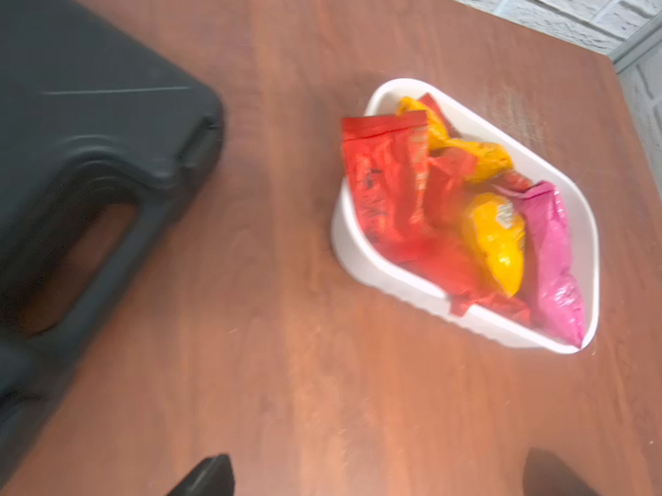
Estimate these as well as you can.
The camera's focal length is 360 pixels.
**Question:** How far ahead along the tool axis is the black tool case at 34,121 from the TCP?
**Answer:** 12.5 centimetres

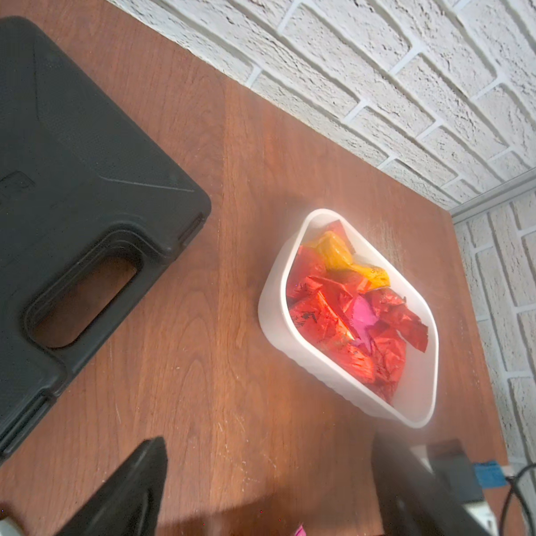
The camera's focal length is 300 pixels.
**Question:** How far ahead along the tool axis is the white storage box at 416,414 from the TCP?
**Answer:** 17.9 centimetres

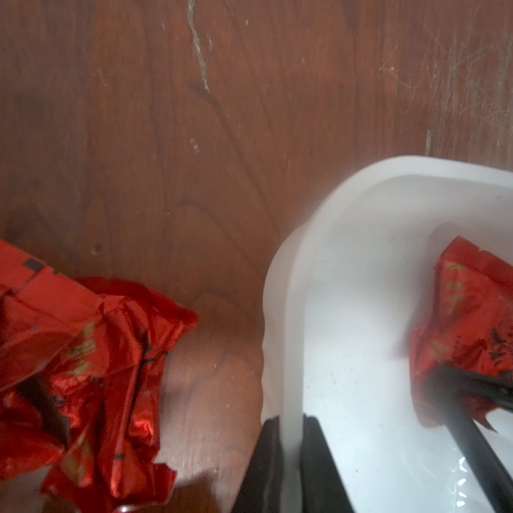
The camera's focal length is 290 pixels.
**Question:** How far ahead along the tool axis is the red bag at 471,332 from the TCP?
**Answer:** 6.1 centimetres

